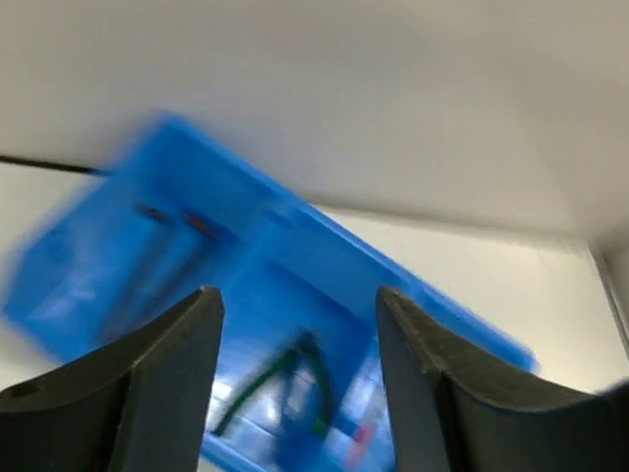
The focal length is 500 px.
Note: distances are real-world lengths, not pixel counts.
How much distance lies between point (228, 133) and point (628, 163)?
50.8cm

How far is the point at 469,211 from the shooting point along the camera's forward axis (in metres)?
0.705

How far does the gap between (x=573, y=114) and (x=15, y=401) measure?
0.601 meters

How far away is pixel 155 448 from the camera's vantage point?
0.088 metres

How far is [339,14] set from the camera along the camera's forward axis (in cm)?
41.2

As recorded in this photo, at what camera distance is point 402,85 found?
1.592ft

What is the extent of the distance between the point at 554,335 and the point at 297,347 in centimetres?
37.3

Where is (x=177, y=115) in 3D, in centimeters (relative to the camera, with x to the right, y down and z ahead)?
(-13.6, -11.9, 49.7)

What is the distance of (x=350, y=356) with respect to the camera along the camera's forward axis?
51.7 centimetres

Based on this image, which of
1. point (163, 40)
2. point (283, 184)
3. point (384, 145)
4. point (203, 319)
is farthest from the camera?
point (283, 184)

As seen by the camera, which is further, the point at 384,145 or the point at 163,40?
the point at 384,145

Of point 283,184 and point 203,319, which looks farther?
point 283,184

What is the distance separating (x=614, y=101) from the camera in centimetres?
53.4

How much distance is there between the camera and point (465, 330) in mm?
512

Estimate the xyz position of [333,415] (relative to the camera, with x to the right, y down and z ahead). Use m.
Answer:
(0.017, 0.161, 0.447)

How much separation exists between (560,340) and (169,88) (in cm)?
58.9

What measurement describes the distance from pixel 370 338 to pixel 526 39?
1.031 feet

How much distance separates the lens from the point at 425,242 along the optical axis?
67.7 cm

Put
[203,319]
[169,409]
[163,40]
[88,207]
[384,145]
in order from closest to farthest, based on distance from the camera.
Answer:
1. [169,409]
2. [203,319]
3. [163,40]
4. [88,207]
5. [384,145]

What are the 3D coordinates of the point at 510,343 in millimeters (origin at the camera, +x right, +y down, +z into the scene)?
(200, 110, 507)

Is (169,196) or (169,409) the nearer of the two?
(169,409)

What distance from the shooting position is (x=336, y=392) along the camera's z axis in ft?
1.593

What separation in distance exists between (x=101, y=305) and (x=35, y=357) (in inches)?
2.92
